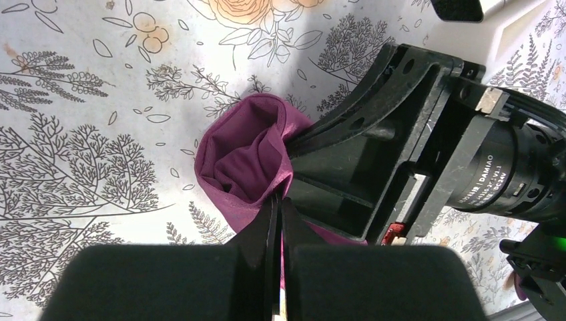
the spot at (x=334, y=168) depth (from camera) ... 15 cm
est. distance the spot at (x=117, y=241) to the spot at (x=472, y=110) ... 19 cm
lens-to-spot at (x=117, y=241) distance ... 16 cm
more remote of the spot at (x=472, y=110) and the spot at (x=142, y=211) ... The spot at (x=142, y=211)
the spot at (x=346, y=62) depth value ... 19 cm
